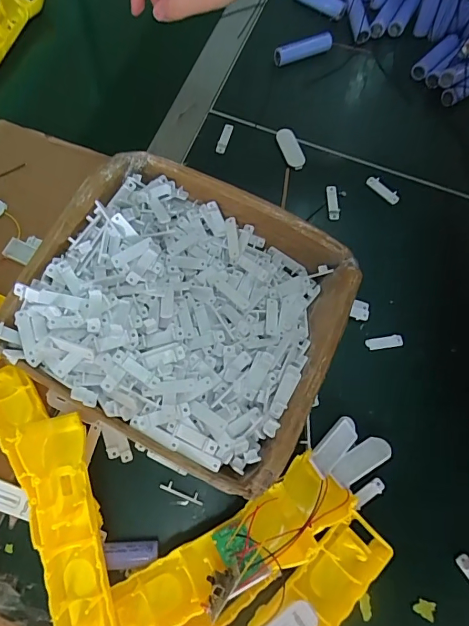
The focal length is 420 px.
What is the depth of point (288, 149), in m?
0.438
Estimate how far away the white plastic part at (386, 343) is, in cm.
37.8
